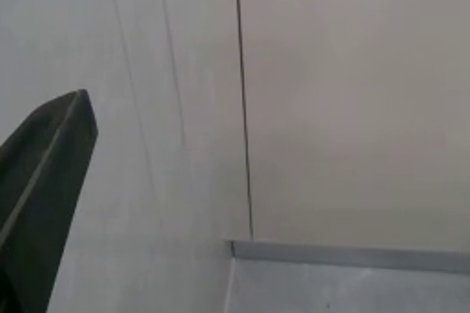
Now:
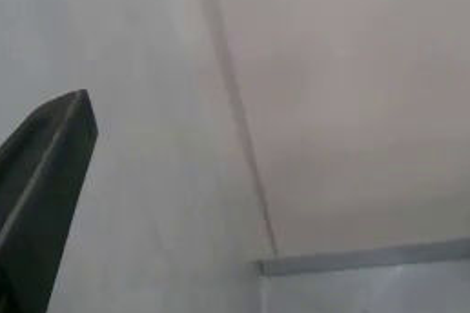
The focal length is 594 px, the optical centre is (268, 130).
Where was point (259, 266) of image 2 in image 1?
[231, 247]
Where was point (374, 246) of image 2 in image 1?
[348, 246]
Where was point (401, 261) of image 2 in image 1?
[372, 265]
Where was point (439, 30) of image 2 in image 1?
[452, 42]
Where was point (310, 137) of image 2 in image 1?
[306, 128]
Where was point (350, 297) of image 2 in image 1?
[316, 293]
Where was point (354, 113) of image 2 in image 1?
[353, 111]
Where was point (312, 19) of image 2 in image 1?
[330, 10]
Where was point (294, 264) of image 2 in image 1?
[266, 252]
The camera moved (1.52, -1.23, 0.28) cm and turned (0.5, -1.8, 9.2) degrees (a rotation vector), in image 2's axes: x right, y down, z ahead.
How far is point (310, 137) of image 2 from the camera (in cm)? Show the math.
Match in image 1: (306, 128)
Lens distortion: small
With the camera's turn undone = (306, 128) rotated by (-0.5, 1.8, -9.2) degrees = (324, 126)
Disparity in x = 324 - 310 = 14 px
Pixels from centre = 324 - 268 = 56 px
Depth = (focal length × move right - pixels from centre × move ahead) / disparity = (594 × 1.52 - 56 × 0.28) / 14 = (902.88 - 15.68) / 14 = 887.2 / 14 = 63.4 cm
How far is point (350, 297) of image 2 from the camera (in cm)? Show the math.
Match in image 1: (316, 293)
Lens distortion: small
With the camera's turn undone = (316, 293) rotated by (-0.5, 1.8, -9.2) degrees = (361, 288)
Disparity in x = 361 - 350 = 11 px
Pixels from centre = 361 - 268 = 93 px
Depth = (focal length × move right - pixels from centre × move ahead) / disparity = (594 × 1.52 - 93 × 0.28) / 11 = (902.88 - 26.04) / 11 = 876.84 / 11 = 79.7 cm
